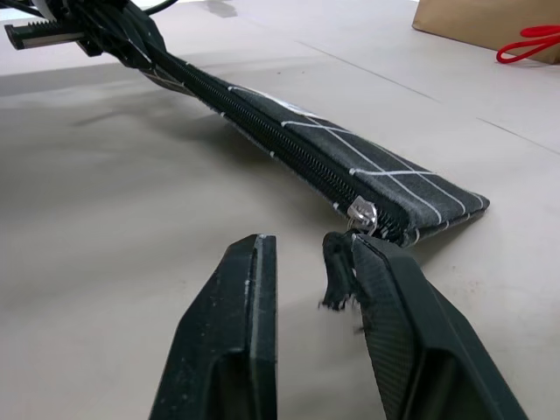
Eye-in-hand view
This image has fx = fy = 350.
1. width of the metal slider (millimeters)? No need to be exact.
around 11 millimeters
